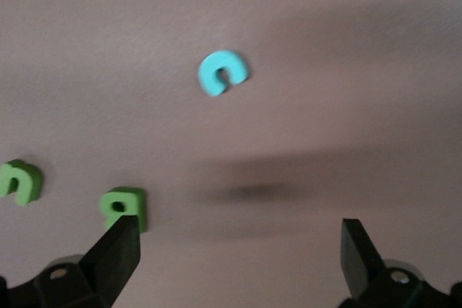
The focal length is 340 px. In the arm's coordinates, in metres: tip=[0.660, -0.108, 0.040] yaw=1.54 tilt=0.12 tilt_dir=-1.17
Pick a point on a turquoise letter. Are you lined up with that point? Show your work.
Turquoise letter: pixel (223, 72)
Where the gripper would land: (253, 197)
Gap right in the picture: about -0.015 m
Gap up in the picture: about 0.076 m
Picture right, in the arm's axes = (cos(yaw), sin(yaw)) = (cos(1.54), sin(1.54)) = (0.031, 1.000)
Picture up, in the arm's axes = (-sin(yaw), cos(yaw)) = (-1.000, 0.031)
Move = gap right * picture right + gap up * picture up = -0.015 * (0.031, 1.000) + 0.076 * (-1.000, 0.031) = (-0.076, -0.013) m
Target = tip + move = (0.660, -0.108) + (-0.076, -0.013) = (0.584, -0.121) m
Length of the move = sqrt((-0.076)^2 + (-0.013)^2) = 0.077 m
Lined up (within 0.02 m)? 0.077 >= 0.02, so no
